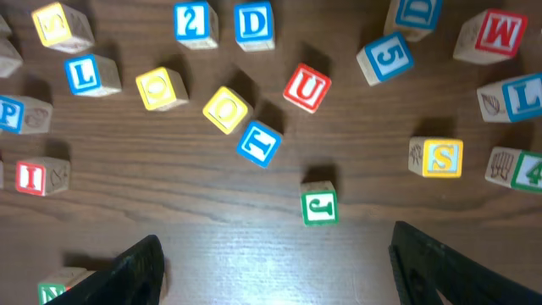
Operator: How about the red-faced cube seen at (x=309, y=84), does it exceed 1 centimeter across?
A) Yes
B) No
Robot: A)
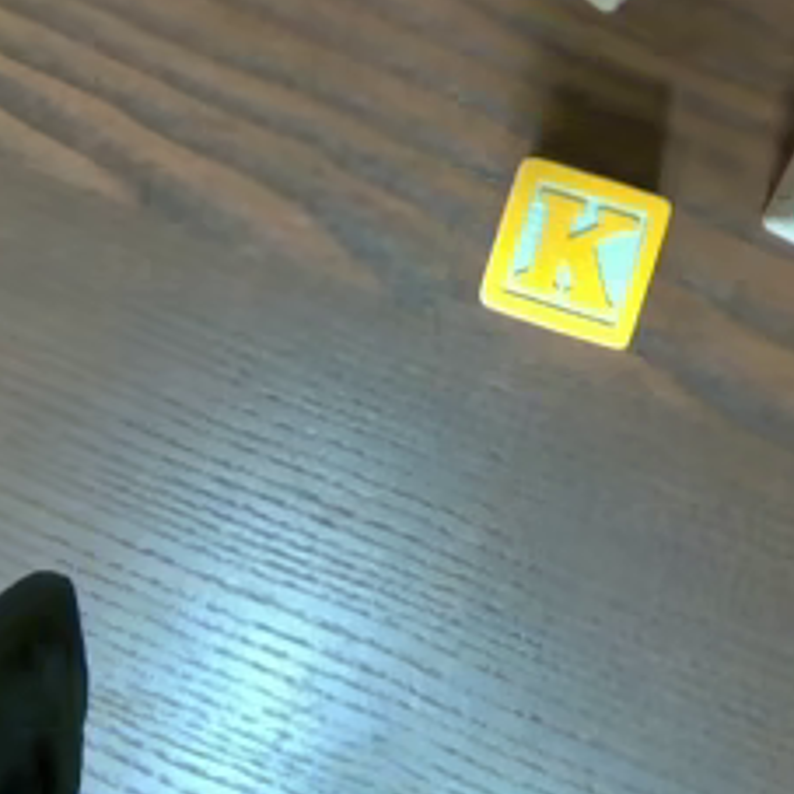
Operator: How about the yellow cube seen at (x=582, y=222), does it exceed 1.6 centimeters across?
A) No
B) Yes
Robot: B)
